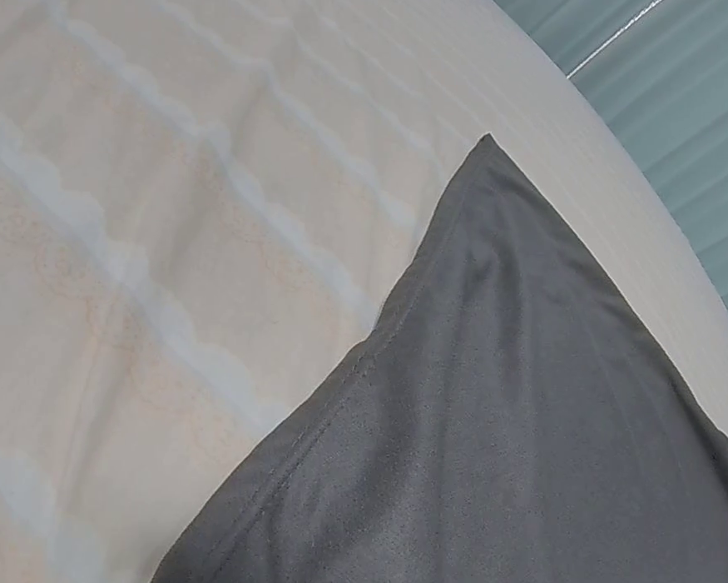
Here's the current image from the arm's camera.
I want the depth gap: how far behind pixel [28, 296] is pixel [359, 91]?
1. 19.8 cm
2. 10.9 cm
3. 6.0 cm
1
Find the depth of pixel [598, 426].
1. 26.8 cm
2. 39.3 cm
1
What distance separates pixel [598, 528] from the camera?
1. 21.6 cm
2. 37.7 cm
1
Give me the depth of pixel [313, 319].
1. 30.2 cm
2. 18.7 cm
2
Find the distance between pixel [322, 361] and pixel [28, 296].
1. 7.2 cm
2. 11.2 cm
2
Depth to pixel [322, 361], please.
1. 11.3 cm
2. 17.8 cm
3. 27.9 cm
2
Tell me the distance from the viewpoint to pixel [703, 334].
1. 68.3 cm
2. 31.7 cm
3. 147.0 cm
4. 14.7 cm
1
